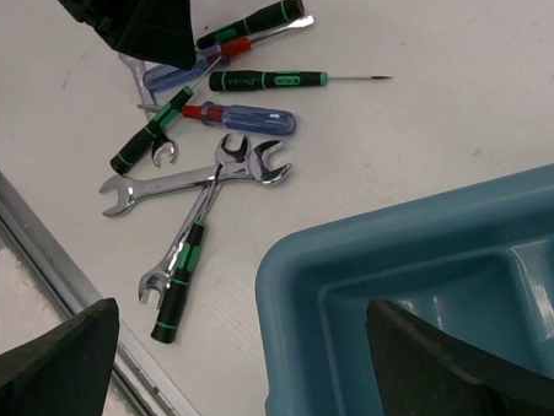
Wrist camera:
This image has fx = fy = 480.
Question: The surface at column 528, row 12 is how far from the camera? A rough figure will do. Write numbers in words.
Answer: Three hundred forty-one millimetres.

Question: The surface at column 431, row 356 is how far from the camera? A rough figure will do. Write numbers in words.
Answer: Ninety-eight millimetres.

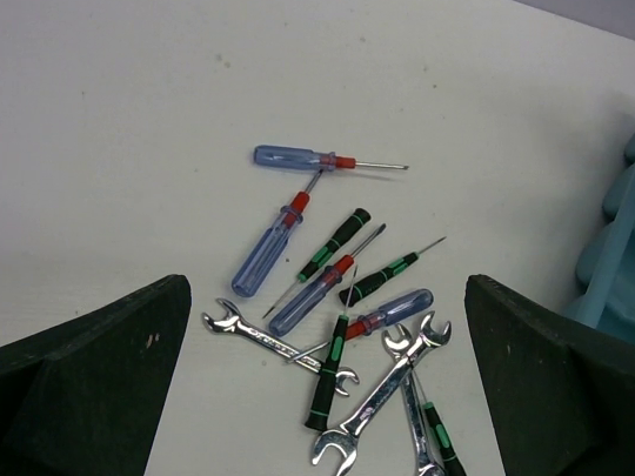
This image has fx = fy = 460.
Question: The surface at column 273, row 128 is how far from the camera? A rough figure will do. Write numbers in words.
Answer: Four hundred seventy-seven millimetres.

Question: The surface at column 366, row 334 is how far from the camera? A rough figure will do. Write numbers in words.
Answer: Four hundred twenty-three millimetres.

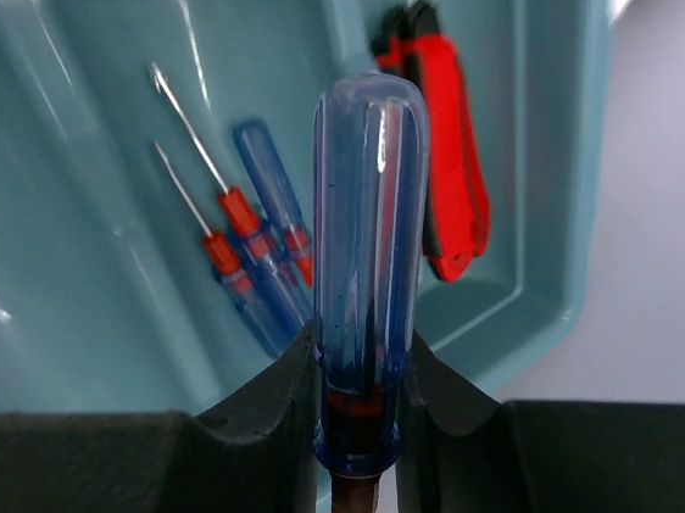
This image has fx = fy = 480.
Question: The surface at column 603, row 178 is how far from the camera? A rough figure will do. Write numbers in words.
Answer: Three hundred ninety-five millimetres.

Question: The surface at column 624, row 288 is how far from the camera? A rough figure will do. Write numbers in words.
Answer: Three hundred forty-nine millimetres.

